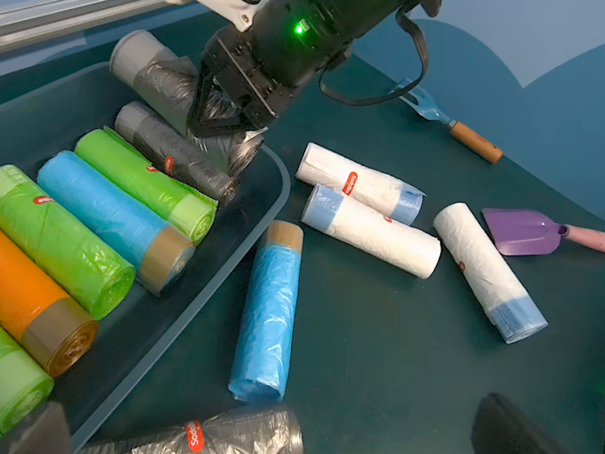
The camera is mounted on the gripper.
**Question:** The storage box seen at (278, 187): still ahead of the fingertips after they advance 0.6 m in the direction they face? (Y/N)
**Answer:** N

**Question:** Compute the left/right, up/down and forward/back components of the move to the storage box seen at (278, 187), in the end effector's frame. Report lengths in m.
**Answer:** right by 0.012, down by 0.095 and forward by 0.276

